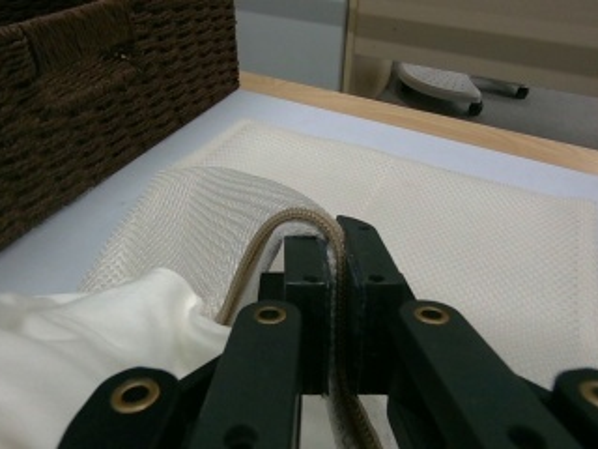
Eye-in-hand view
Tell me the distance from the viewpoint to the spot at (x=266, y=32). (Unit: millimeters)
Roughly 1471 millimeters from the viewpoint.
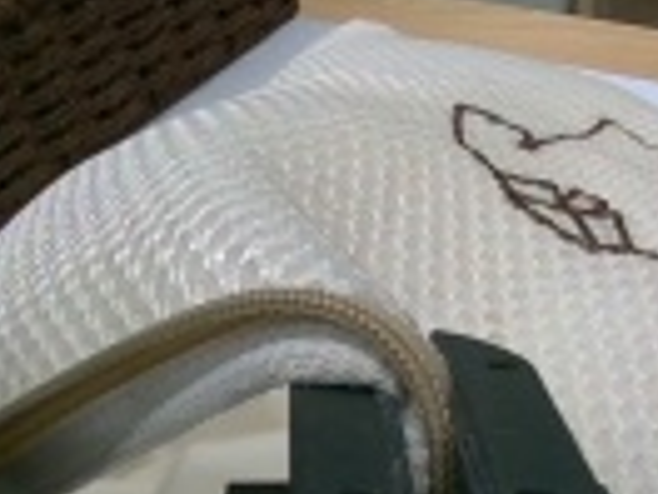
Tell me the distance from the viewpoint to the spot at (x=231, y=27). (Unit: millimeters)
Roughly 435 millimeters from the viewpoint.
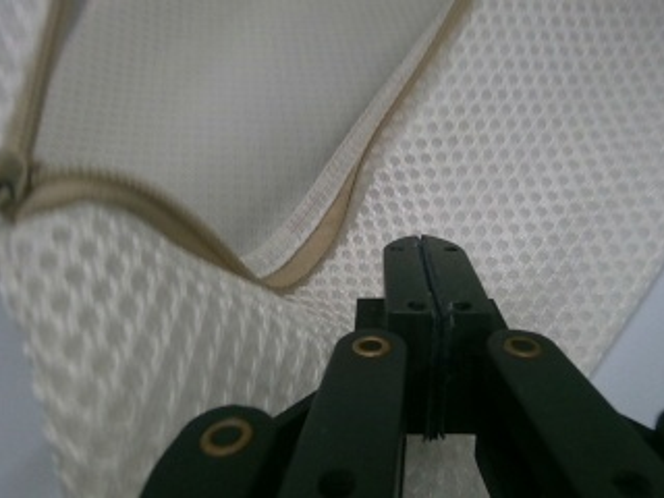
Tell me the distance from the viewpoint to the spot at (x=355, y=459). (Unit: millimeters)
Roughly 51 millimeters from the viewpoint.
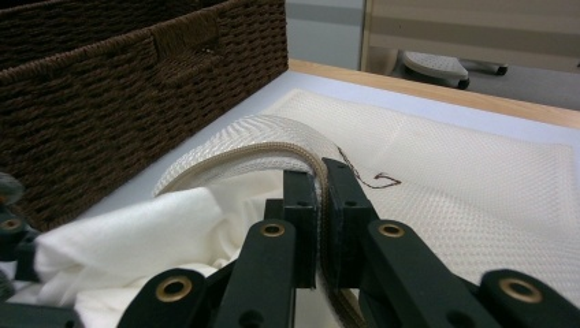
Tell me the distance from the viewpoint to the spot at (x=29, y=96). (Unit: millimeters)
Roughly 201 millimeters from the viewpoint.
